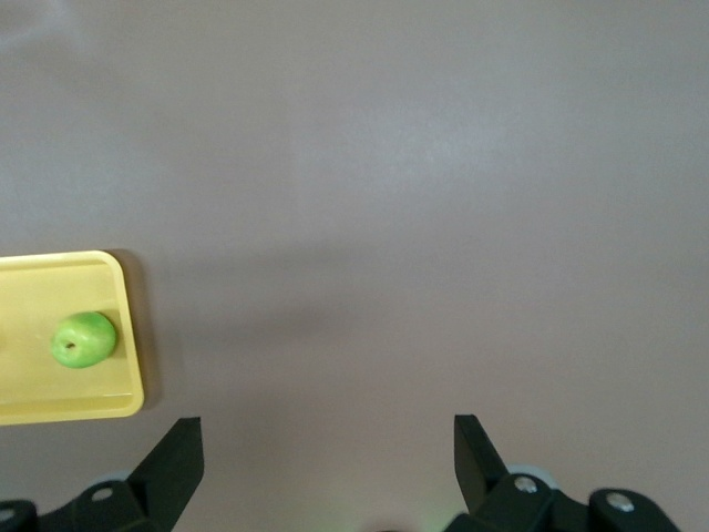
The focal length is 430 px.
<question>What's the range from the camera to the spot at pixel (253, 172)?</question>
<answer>Approx. 0.63m</answer>
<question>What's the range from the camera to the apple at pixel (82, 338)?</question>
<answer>Approx. 0.60m</answer>
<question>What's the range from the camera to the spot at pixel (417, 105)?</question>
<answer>Approx. 0.61m</answer>
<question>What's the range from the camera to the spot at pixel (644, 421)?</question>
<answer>Approx. 0.69m</answer>
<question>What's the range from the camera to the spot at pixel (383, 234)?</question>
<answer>Approx. 0.64m</answer>
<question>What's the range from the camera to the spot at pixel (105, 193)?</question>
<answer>Approx. 0.64m</answer>
